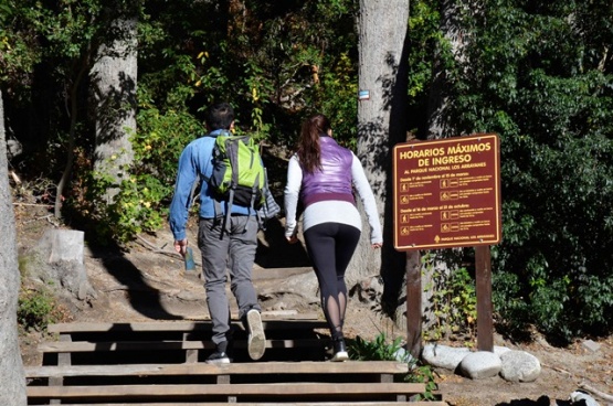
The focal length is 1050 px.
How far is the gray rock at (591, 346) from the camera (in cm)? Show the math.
Edges: (581, 341), (599, 349)
True span: about 25.8 cm
Span in the image = sqrt((599 - 581)^2 + (349 - 341)^2) = 20 px
Depth = focal length * true span / span in the image = 1050 * 25.8 / 20 = 1354.5 cm
